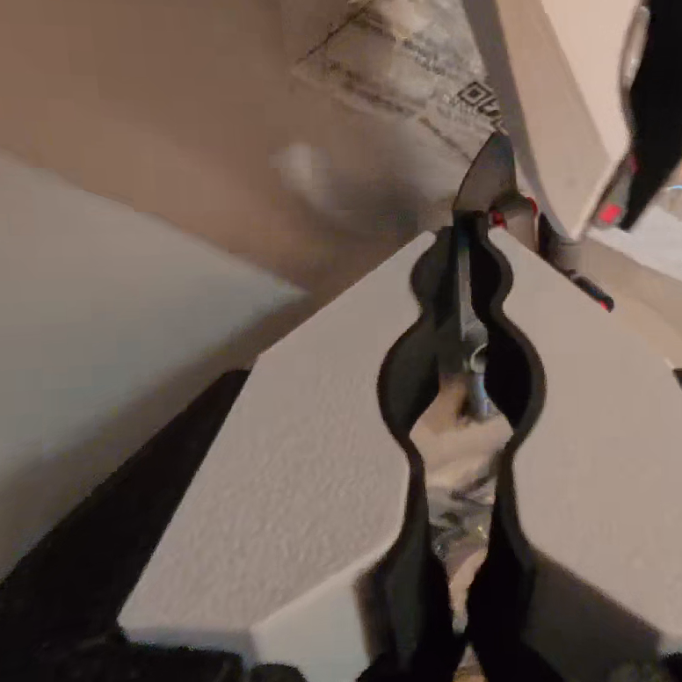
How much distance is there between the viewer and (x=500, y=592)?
0.174 meters

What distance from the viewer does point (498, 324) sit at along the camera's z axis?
101 mm

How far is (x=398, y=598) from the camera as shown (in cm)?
7.4

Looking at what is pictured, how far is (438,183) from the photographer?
17.1cm

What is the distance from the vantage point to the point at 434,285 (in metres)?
0.117
